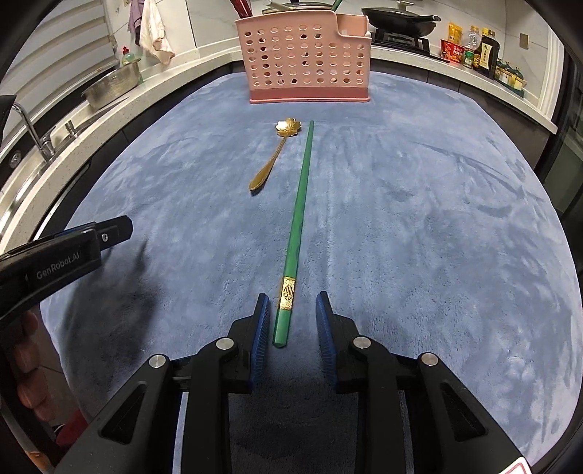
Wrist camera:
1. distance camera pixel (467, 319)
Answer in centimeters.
10
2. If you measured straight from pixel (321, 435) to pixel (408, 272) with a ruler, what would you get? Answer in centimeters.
11
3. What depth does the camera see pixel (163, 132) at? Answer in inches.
12
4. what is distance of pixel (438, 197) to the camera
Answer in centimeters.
16
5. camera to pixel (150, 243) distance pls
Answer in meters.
0.16
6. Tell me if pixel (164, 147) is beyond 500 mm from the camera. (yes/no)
No.
